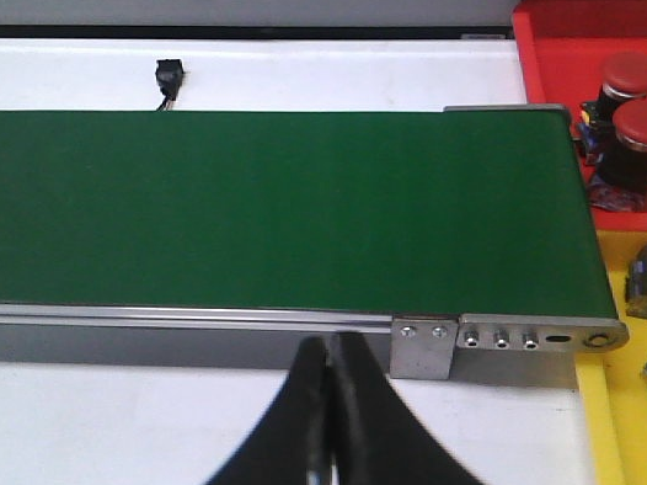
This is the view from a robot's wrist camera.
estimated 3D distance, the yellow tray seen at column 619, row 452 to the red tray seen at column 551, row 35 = 14.2 in
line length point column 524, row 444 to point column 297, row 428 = 11.1 in
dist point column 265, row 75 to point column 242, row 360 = 10.7 in
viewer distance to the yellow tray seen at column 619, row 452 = 11.6 in
